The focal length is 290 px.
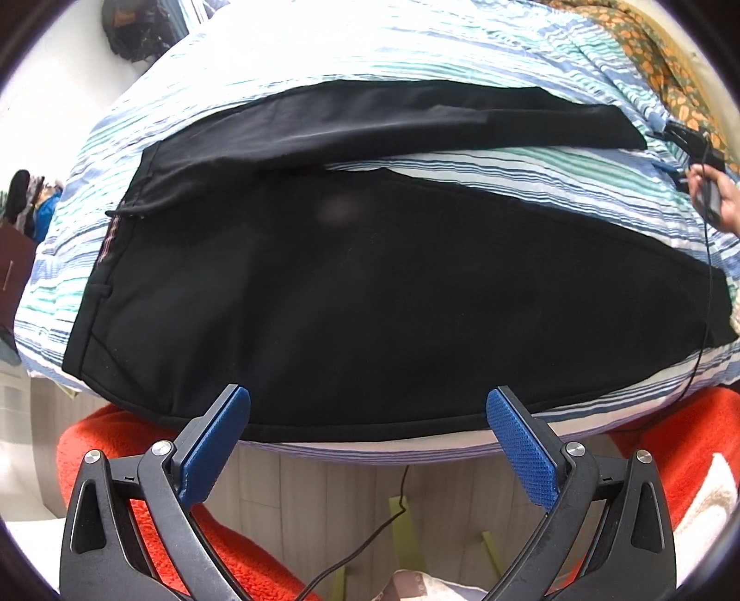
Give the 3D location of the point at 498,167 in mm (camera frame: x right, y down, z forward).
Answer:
(138, -146, 251)

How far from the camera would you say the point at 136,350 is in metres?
0.182

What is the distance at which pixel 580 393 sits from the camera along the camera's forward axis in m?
0.175

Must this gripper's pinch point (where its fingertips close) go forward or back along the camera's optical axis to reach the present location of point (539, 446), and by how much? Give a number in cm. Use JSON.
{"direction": "back", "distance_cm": 6.3}

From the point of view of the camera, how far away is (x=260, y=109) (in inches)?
11.75

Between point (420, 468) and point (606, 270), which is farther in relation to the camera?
point (420, 468)

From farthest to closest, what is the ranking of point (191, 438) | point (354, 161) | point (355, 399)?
1. point (354, 161)
2. point (355, 399)
3. point (191, 438)

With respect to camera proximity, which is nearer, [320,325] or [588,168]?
[320,325]

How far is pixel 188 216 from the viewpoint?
8.92 inches

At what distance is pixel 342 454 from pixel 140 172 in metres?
0.419

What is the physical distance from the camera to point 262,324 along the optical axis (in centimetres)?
19.4

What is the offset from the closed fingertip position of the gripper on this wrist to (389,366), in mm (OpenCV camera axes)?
(15, 6, 58)

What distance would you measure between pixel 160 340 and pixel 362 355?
0.538 ft

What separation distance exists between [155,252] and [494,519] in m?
0.864

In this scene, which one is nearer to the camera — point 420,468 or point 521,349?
point 521,349

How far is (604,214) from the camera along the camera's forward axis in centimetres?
23.2

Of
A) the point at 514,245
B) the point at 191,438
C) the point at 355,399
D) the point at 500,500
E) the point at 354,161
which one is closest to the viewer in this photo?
the point at 191,438

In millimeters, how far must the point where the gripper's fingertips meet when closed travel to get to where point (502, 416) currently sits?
64

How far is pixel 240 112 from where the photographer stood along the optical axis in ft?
0.982

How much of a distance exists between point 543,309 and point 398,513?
58.2 cm

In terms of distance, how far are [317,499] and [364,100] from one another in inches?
31.31

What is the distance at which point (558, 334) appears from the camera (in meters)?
0.190

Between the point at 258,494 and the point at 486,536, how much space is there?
0.606 m

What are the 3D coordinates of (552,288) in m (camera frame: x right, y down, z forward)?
(0.155, -0.015, 0.203)

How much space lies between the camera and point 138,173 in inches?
10.50

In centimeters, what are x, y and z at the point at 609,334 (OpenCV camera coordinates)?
(21.9, 2.5, 18.7)

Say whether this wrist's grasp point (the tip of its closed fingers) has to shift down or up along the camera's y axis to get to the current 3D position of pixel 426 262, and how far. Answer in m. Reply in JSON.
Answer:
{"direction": "up", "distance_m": 0.068}
